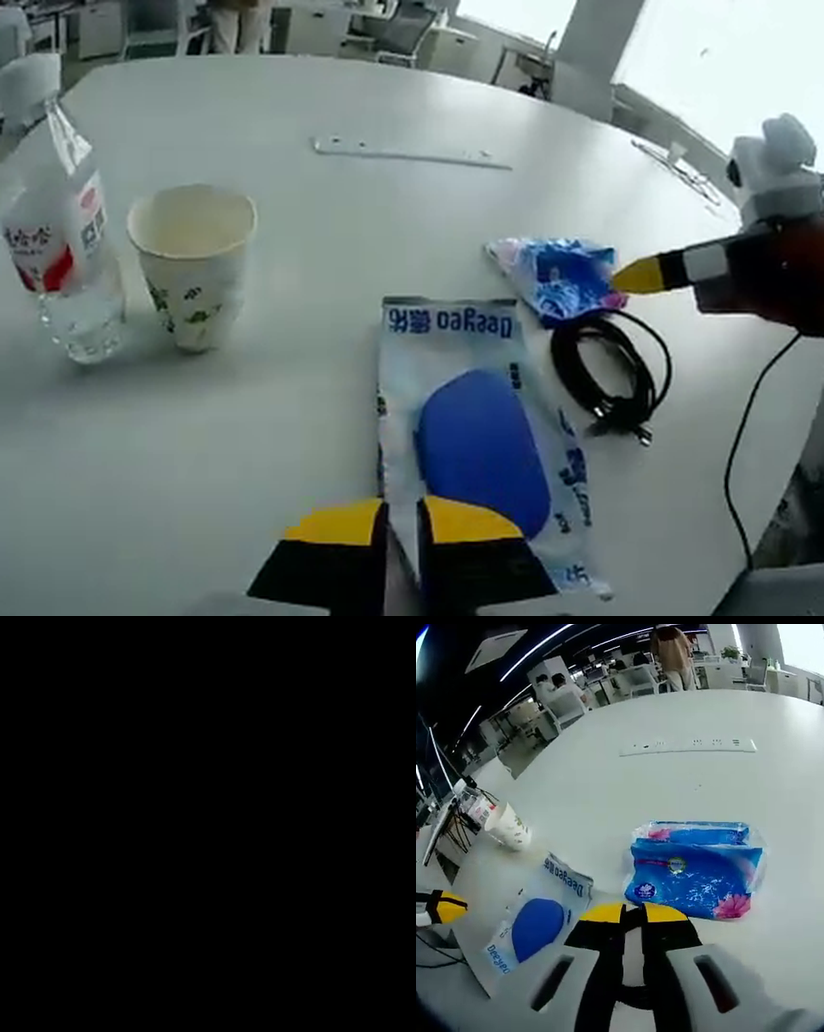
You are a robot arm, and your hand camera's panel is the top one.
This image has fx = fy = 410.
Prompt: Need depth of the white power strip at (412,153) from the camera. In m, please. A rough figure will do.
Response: 0.50 m.

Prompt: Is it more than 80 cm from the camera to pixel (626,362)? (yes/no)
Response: No.

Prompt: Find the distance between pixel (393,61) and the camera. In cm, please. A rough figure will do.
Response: 221 cm.

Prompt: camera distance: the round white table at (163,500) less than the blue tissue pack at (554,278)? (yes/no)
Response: Yes.

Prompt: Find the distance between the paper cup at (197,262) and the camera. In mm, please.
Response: 167 mm.

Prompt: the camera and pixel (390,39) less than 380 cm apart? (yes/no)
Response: Yes.

